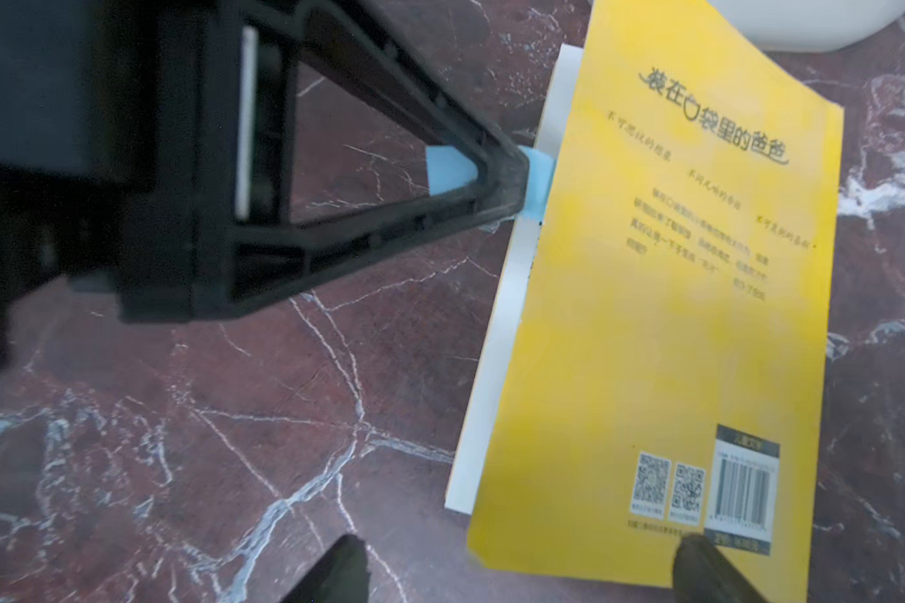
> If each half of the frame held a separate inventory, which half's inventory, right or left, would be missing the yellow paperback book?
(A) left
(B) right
(A) left
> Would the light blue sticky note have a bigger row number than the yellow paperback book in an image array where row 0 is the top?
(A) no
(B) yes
(A) no
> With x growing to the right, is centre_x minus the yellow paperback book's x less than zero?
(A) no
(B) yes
(B) yes
